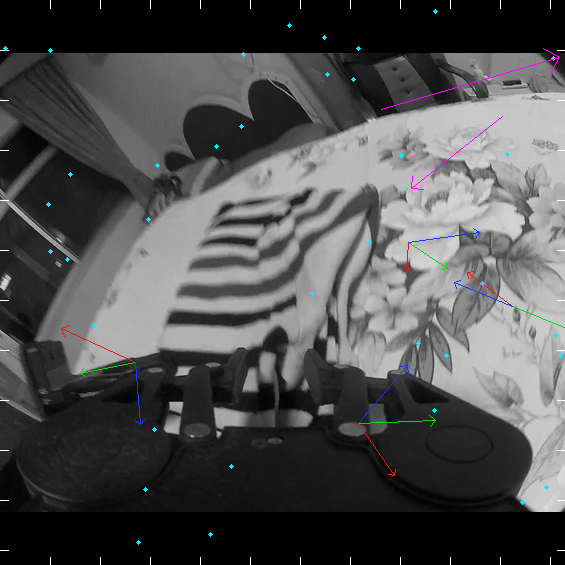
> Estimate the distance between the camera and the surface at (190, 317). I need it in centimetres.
Approx. 27 centimetres.
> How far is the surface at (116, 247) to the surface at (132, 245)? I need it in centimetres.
Approx. 14 centimetres.
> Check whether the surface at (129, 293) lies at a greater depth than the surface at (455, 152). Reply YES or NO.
YES.
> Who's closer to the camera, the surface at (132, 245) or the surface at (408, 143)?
The surface at (408, 143).
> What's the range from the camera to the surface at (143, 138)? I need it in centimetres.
Approx. 172 centimetres.
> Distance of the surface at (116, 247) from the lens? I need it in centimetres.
Approx. 180 centimetres.
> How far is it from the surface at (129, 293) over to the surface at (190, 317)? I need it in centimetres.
Approx. 35 centimetres.
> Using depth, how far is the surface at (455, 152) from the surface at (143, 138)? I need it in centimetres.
Approx. 231 centimetres.
